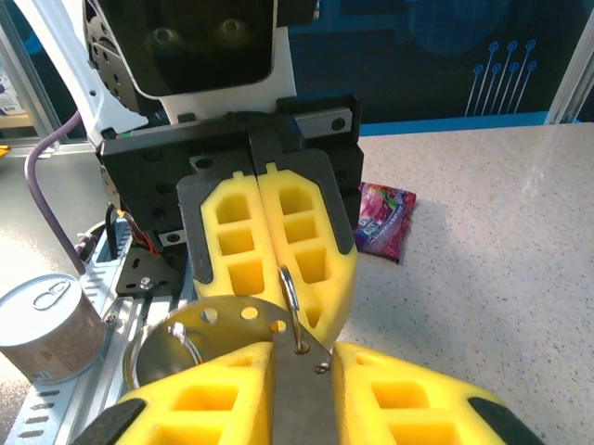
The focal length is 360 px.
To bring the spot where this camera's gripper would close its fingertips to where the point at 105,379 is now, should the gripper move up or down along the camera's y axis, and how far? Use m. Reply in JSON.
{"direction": "down", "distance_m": 0.103}

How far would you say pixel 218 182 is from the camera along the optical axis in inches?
4.79

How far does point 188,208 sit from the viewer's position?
0.384 ft

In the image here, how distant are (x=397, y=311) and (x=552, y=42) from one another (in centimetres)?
65.8

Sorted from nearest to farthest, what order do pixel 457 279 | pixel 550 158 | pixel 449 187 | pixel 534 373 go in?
pixel 534 373
pixel 457 279
pixel 449 187
pixel 550 158

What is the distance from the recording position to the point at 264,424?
2.86 inches

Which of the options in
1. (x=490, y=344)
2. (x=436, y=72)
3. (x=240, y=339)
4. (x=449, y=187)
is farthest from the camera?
(x=436, y=72)

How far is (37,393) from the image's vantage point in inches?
12.38

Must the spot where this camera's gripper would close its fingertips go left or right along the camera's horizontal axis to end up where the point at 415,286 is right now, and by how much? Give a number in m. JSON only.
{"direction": "right", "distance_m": 0.127}

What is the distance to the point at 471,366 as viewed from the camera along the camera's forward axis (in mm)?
327

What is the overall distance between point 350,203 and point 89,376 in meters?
0.301

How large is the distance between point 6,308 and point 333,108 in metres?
0.328

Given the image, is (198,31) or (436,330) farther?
(436,330)

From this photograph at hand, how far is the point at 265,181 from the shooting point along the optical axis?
12.2cm

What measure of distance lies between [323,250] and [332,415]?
0.046m

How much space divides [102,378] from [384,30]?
662 millimetres

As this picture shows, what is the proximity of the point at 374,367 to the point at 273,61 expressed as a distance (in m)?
0.094

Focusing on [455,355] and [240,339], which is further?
[455,355]

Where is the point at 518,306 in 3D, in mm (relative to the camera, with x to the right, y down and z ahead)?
(230, 84, 376)

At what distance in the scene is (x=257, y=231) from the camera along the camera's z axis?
114mm

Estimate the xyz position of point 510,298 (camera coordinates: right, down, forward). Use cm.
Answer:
(22.6, 7.8, 38.4)

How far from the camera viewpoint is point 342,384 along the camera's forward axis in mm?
75

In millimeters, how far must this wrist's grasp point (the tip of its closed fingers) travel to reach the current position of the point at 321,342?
10

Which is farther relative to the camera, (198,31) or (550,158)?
(550,158)

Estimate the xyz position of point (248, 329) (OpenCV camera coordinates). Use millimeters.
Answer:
(-13, 27, 93)

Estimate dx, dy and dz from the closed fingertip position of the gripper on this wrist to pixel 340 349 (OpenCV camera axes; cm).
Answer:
(0.8, -0.6, -0.9)

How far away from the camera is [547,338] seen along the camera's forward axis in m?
0.347
